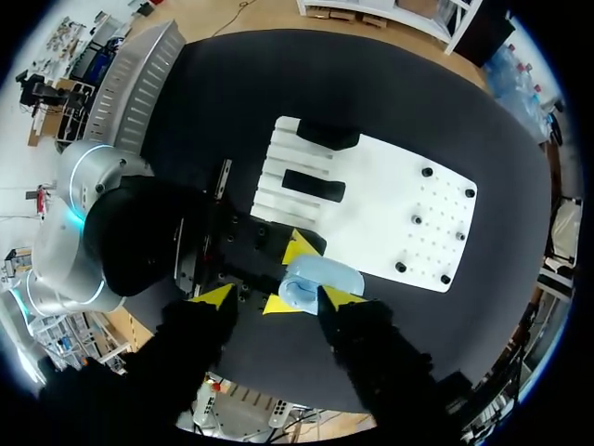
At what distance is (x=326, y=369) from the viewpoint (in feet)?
0.801

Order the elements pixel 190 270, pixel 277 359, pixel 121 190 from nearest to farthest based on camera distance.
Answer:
pixel 121 190 < pixel 190 270 < pixel 277 359

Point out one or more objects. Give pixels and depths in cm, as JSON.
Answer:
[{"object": "black stands", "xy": [314, 186], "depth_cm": 20.6}]

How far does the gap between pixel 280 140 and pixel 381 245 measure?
17.6cm

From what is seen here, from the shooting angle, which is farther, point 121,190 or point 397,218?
point 397,218

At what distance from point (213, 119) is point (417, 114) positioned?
290 millimetres

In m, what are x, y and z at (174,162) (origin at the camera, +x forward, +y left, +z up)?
(0.276, 0.181, 0.089)

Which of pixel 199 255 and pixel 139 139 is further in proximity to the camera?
pixel 139 139

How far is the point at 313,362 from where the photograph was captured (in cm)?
24.8

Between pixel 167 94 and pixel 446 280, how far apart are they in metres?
0.553

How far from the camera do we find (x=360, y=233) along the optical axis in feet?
0.709

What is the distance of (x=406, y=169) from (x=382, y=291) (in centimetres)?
15.6

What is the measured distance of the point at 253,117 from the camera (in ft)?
0.791

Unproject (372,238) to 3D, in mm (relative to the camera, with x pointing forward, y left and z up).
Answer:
(213, -102, -25)

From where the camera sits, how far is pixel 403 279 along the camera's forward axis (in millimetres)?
206

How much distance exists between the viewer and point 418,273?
0.201m

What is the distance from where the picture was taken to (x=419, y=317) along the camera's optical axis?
0.207 m

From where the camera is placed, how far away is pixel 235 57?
0.241m
